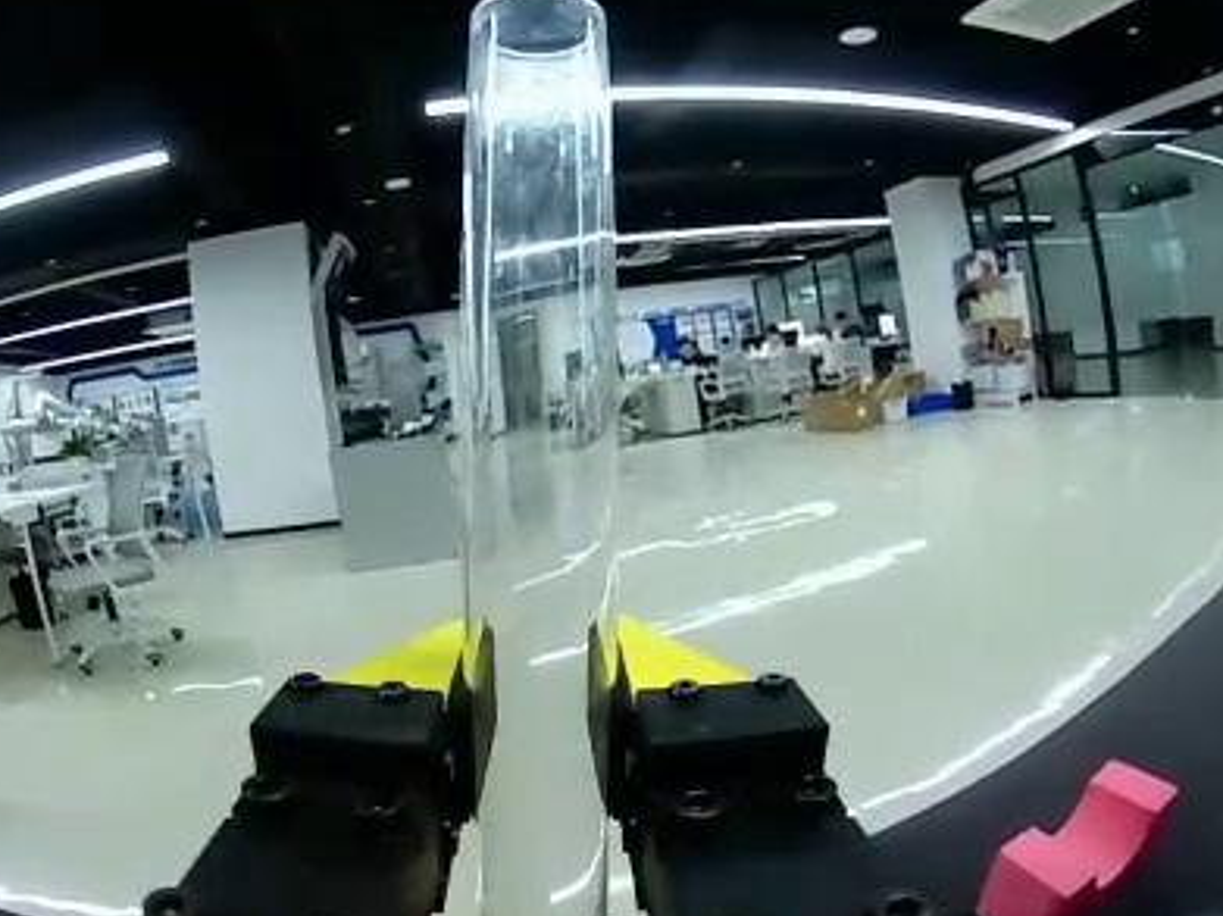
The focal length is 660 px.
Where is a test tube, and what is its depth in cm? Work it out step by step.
Pixel: (542, 126)
Opposite edges: (464, 564), (614, 564)
Size in the image = 614 - 464 = 150 px
Real size ≈ 2.1 cm
Distance = focal length · real size / size in the image = 660 · 2.1 / 150 = 9.2 cm
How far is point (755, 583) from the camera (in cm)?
260.5
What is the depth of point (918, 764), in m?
1.221
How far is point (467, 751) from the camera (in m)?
0.085
